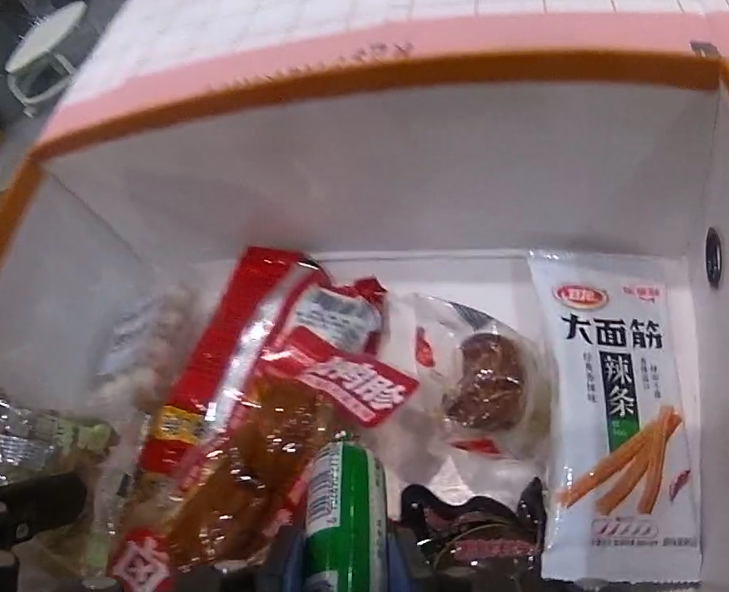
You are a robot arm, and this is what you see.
Quick one: depth of the spot at x=186, y=222 in metres? 0.290 meters
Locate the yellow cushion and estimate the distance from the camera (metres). I don't see a yellow cushion.
Is there a green foil tube in view? (Y/N) Y
What is the depth separation between the spot at x=546, y=540 and the spot at x=672, y=265, the farther of the two in metres? 0.063 meters
